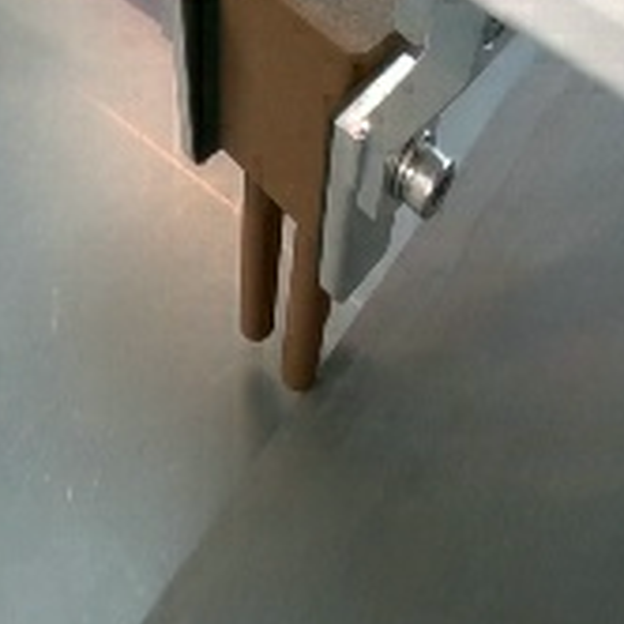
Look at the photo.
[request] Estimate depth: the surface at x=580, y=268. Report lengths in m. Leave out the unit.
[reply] 0.143
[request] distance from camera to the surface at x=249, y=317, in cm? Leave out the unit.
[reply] 18.6
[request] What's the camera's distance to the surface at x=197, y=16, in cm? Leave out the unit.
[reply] 12.6
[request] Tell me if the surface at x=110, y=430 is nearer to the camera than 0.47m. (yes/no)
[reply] Yes.
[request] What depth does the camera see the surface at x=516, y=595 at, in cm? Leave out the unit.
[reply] 9.5
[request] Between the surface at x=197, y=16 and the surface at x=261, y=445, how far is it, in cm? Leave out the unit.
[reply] 10.6
